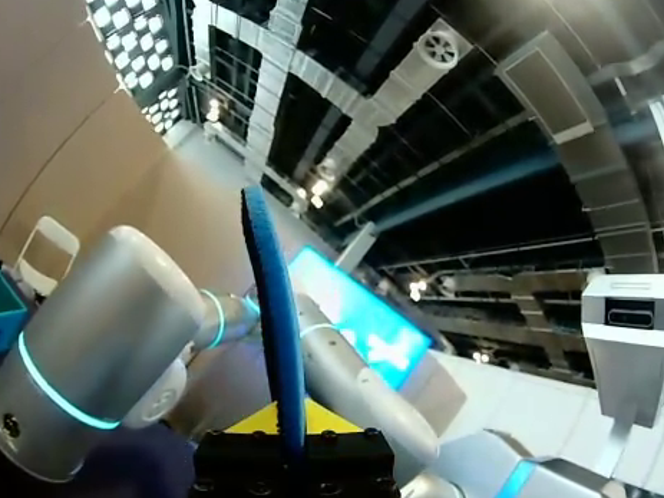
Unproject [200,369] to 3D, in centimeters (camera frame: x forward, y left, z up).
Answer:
(191.8, 94.6, -86.2)

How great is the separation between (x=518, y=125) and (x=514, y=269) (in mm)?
2840

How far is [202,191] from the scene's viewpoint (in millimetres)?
2314

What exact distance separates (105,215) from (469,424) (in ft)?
12.330

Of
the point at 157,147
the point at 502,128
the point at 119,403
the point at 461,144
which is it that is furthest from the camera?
the point at 461,144

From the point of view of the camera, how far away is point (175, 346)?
0.167 metres

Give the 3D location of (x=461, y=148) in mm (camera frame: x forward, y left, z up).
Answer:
(4092, -1945, 1528)

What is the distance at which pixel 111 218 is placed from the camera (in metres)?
2.081

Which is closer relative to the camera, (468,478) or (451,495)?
(451,495)

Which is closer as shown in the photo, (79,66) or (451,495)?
(451,495)

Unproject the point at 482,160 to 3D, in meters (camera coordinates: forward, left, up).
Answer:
(3.954, -2.227, 1.345)

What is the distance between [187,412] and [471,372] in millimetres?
2791

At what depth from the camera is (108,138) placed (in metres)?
1.832

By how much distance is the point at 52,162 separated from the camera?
1.495 metres

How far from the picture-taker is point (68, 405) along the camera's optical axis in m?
0.106

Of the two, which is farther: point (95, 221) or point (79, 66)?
point (95, 221)

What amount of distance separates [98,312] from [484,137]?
14.846 feet

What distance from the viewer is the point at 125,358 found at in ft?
0.447

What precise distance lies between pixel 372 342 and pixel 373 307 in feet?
0.704

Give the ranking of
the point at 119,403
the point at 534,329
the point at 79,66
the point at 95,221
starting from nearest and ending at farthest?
the point at 119,403
the point at 79,66
the point at 95,221
the point at 534,329

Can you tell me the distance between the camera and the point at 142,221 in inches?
83.52

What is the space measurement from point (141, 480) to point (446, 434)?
9.125 ft

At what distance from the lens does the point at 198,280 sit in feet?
6.971
